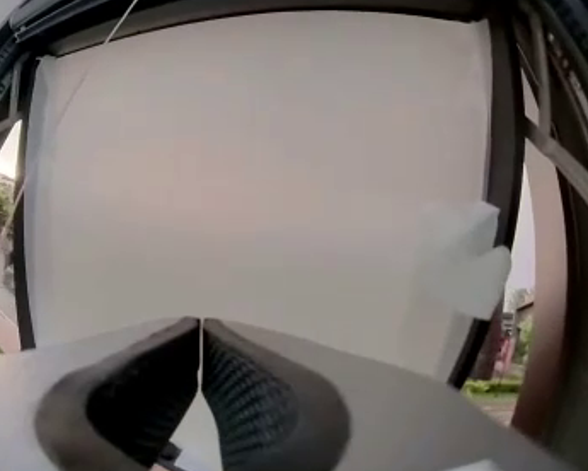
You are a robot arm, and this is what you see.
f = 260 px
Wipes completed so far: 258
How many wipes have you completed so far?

I have completed 258 wipes so far.

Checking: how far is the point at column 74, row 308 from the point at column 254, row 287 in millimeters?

385

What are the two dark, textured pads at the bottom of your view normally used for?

They are normally used for gripping and holding objects.

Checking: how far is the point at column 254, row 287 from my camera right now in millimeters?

327

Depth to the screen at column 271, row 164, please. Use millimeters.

303

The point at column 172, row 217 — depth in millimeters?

329

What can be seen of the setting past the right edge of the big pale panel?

There is some greenery and an outdoor-looking area under a pale sky.

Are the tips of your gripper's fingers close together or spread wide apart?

The tips of my gripper's fingers are close together.

